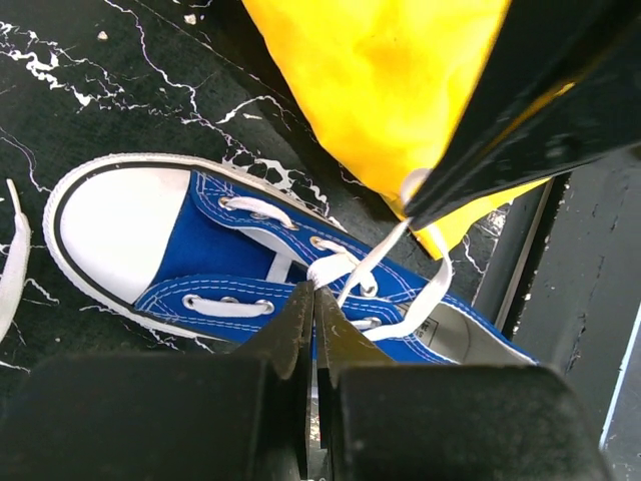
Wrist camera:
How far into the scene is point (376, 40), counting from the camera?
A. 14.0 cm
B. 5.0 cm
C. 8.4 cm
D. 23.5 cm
D
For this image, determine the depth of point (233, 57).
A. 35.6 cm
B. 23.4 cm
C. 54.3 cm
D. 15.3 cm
B
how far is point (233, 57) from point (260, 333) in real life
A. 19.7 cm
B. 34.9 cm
A
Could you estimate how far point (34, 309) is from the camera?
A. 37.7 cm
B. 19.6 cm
B
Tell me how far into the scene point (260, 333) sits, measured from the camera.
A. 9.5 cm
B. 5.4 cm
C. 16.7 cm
A
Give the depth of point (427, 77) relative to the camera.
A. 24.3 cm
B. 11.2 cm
A
